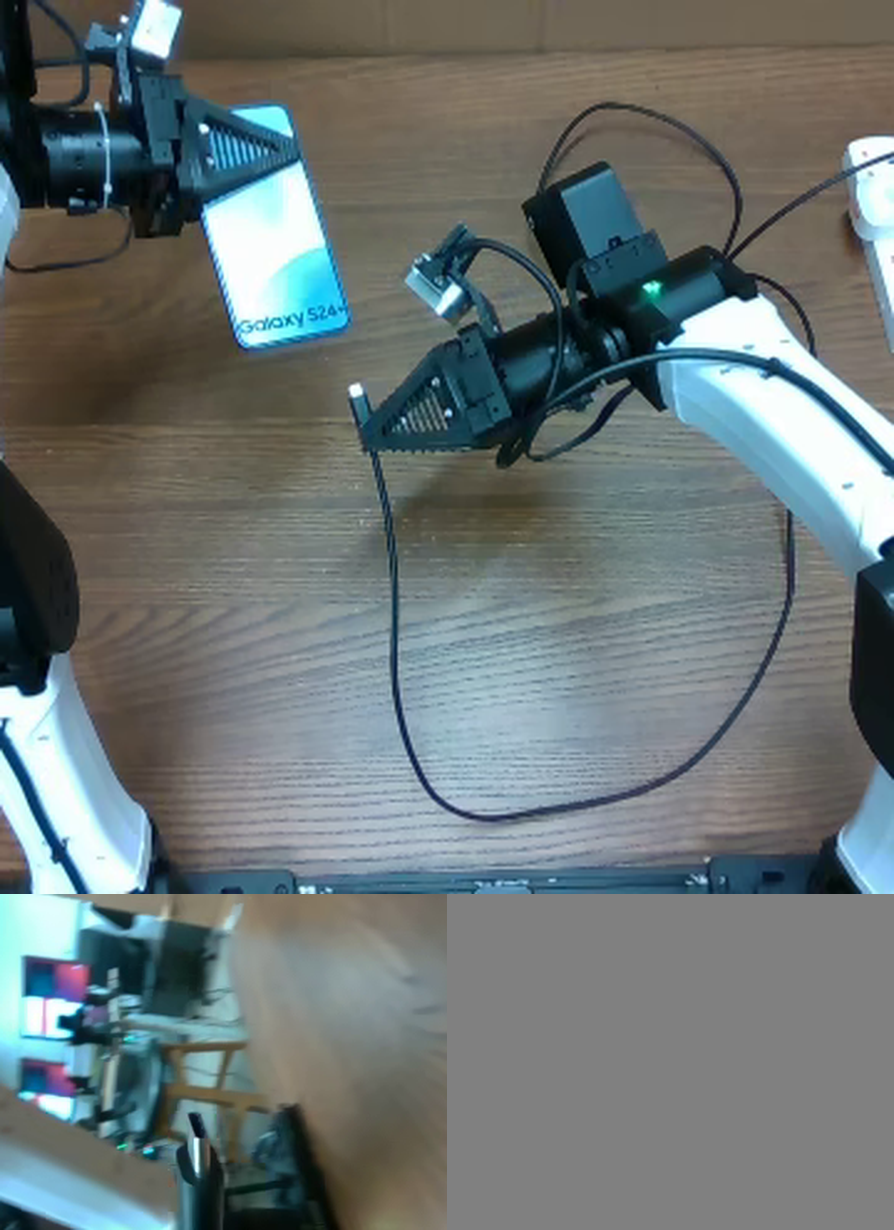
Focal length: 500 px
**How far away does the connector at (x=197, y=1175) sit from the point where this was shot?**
Roughly 3.5 inches.

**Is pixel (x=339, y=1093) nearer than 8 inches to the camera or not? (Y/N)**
N

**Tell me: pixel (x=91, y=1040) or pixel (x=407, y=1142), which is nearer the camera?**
Looks like pixel (x=407, y=1142).

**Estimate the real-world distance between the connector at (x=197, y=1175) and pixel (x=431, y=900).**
Approximately 14.0 inches.

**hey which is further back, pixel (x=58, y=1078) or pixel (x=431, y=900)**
That would be pixel (x=58, y=1078).

